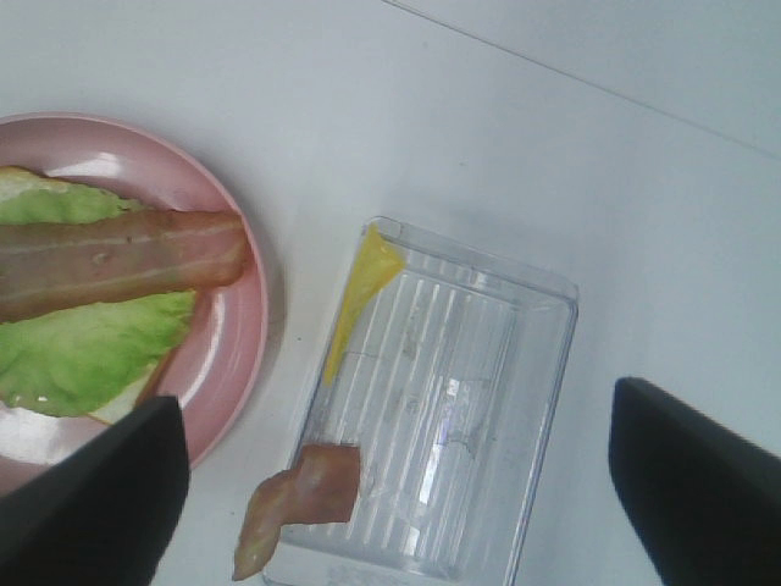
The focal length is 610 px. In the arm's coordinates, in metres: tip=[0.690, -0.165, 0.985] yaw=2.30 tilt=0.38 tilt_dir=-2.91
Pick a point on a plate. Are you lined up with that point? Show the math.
Plate: pixel (106, 153)
Where the gripper would land: (302, 308)
Offset right in the image ≈ -0.106 m
Offset up in the image ≈ 0.088 m
Image right, in the arm's axes = (cos(yaw), sin(yaw)) = (cos(2.30), sin(2.30)) = (-0.666, 0.746)
Image up, in the arm's axes = (-sin(yaw), cos(yaw)) = (-0.746, -0.666)
Move = offset right × image right + offset up × image up = -0.106 × (-0.666, 0.746) + 0.088 × (-0.746, -0.666) = (0.005, -0.138) m
Goal = tip + move = (0.690, -0.165) + (0.005, -0.138) = (0.695, -0.303) m
Distance to move = √(0.005² + (-0.138)²) = 0.138 m
Lined up (within 0.02 m)? 0.138 ≥ 0.02, so no
